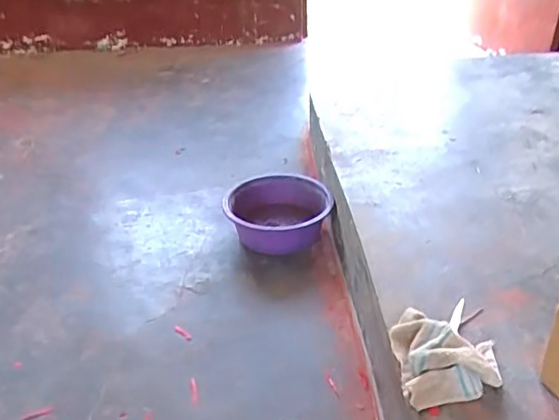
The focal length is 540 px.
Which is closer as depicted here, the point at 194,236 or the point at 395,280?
the point at 395,280

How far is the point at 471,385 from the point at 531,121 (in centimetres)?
109.3

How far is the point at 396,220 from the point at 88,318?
29.17 inches

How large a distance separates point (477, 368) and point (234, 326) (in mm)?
552

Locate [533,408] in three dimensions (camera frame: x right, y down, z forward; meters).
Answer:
(0.368, 0.287, 0.785)

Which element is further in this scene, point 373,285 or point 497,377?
point 373,285

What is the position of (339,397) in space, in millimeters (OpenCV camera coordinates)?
(114, 356, 1030)

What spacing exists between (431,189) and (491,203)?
0.156 m

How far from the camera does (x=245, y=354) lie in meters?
1.135

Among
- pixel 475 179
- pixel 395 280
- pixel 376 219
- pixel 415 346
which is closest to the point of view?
pixel 415 346

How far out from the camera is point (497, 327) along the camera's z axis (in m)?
0.917

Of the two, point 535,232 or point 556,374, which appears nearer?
point 556,374

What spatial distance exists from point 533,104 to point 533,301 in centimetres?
97.5

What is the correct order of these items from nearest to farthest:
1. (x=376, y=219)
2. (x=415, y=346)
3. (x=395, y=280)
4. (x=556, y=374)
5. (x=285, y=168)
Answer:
(x=556, y=374) → (x=415, y=346) → (x=395, y=280) → (x=376, y=219) → (x=285, y=168)

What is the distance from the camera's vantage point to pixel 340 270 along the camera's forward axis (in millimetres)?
1321

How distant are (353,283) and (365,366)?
0.183 meters

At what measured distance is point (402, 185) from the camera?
1343 mm

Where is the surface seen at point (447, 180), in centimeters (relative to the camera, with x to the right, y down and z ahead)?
(42.4, -7.4, 137.1)

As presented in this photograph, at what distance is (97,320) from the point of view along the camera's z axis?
1232 millimetres

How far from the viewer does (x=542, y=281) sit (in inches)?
39.60

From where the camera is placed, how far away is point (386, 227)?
118.8 cm

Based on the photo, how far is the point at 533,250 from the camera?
1.060 meters

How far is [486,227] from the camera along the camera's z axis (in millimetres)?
1166
